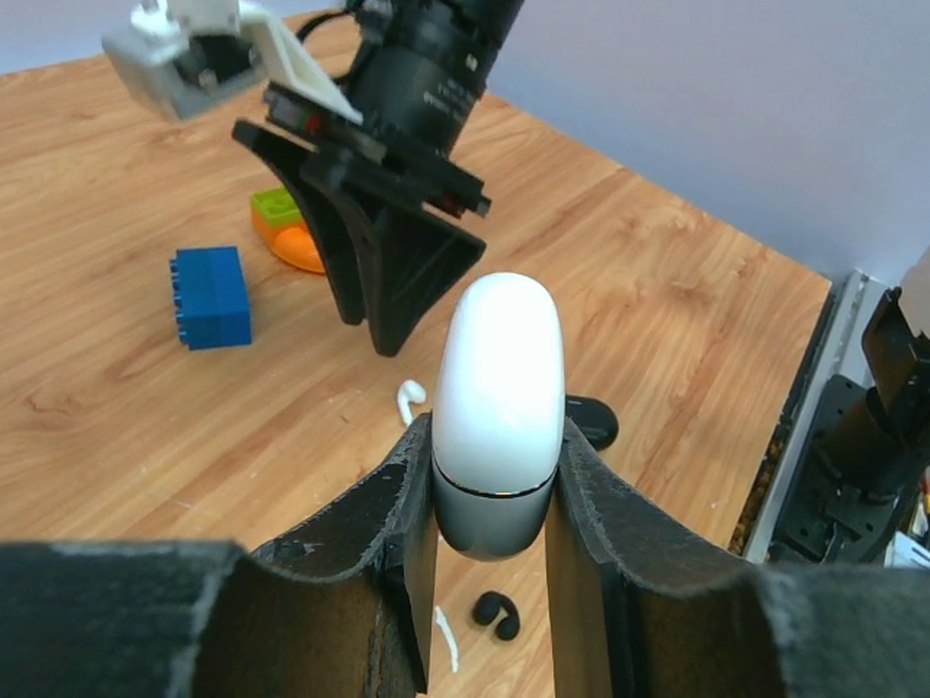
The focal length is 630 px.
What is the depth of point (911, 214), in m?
0.638
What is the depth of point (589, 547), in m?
0.082
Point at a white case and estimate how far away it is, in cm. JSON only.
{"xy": [497, 393], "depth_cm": 10.6}
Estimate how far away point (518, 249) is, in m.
0.561
